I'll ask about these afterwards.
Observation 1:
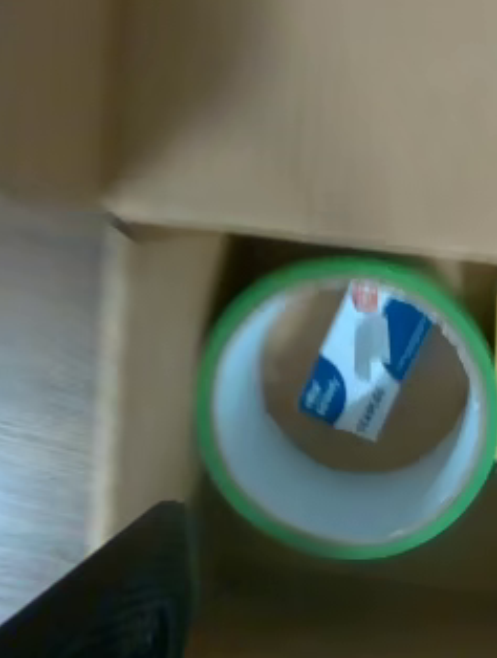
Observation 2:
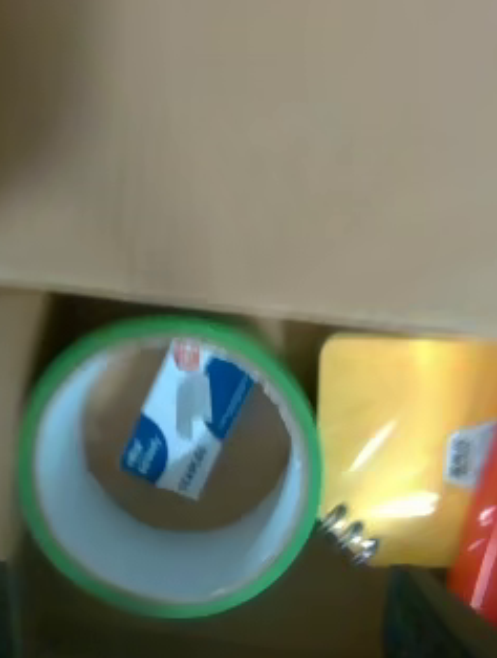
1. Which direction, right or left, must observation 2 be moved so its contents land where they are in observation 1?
Right
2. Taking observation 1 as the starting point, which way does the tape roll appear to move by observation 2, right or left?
Left
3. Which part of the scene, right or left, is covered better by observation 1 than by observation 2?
Left
